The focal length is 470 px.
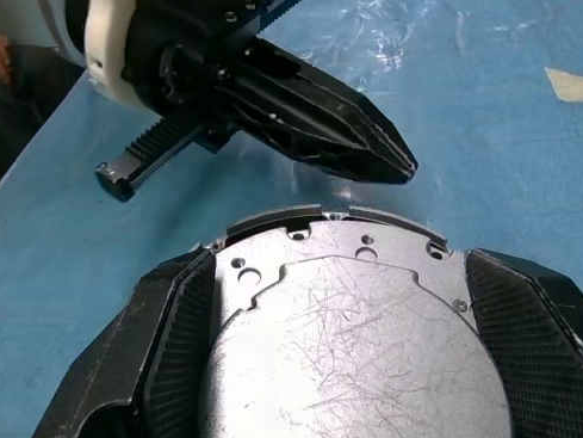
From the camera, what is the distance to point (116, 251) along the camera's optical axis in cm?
17.8

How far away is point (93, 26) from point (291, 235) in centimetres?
10.6

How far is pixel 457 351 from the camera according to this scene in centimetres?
8.4

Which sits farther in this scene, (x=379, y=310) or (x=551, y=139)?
(x=551, y=139)

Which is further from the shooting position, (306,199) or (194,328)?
(306,199)

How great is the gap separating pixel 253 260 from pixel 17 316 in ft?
0.365

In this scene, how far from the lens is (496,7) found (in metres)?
0.260

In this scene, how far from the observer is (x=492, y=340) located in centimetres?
8.7

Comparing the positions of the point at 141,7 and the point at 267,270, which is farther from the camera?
the point at 141,7

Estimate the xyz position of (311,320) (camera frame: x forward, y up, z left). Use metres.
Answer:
(0.089, -0.019, -0.004)

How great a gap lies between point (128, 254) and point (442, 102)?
0.485 feet

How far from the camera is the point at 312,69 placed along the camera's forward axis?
0.543ft

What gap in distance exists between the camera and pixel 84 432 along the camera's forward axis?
0.057 meters

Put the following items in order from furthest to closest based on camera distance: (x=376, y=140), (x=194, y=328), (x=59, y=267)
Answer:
(x=59, y=267)
(x=376, y=140)
(x=194, y=328)

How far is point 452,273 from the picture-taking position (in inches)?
3.98

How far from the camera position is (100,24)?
0.153 m

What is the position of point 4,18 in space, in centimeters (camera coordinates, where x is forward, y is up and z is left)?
(18.8, 8.1, 11.6)

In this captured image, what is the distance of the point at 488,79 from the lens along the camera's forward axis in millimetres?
217

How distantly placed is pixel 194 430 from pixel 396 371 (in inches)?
1.40

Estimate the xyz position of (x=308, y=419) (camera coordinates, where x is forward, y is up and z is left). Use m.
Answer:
(0.077, -0.033, -0.003)

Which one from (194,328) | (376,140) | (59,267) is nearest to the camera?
(194,328)

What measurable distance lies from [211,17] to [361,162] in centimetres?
6.7

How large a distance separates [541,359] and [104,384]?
0.208ft
